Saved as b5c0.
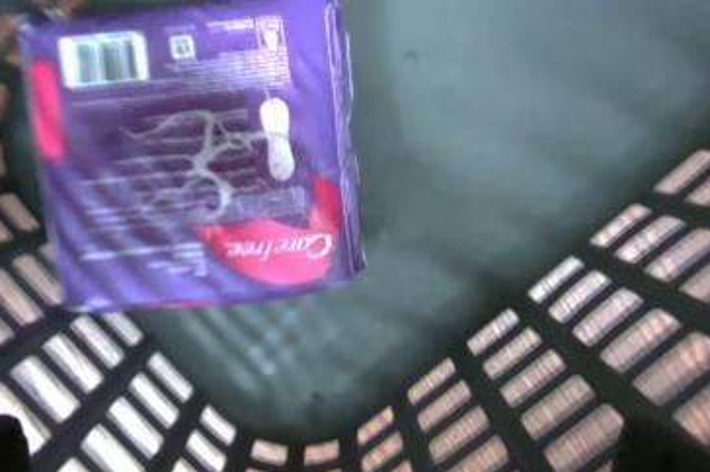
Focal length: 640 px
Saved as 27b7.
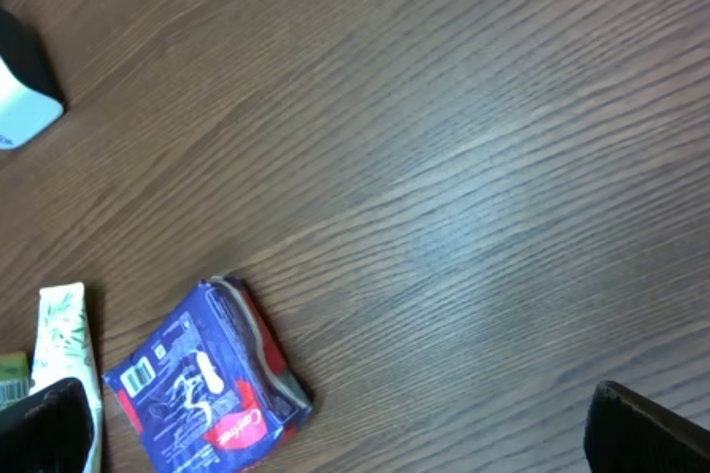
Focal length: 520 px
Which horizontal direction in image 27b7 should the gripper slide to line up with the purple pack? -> left
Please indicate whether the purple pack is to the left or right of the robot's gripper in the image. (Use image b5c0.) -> left
